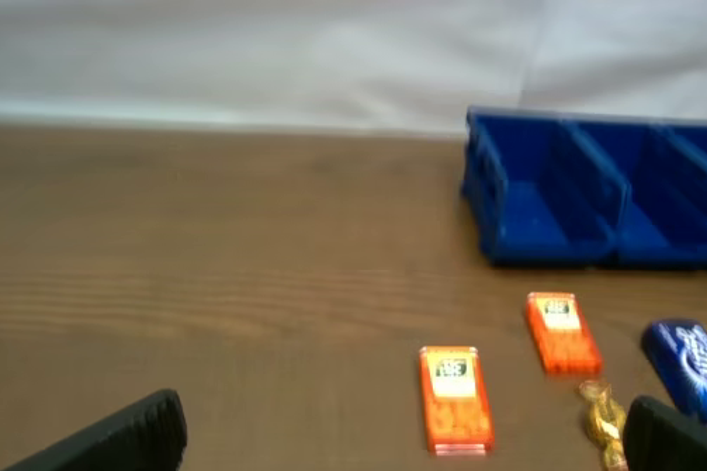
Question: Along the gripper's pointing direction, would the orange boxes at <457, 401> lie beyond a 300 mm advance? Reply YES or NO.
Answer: NO

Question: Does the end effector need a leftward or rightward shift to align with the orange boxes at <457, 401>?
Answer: Right for the orange boxes at <457, 401>.

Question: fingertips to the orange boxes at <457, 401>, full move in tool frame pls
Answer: Move 29 mm to the right, 126 mm down and 136 mm forward.

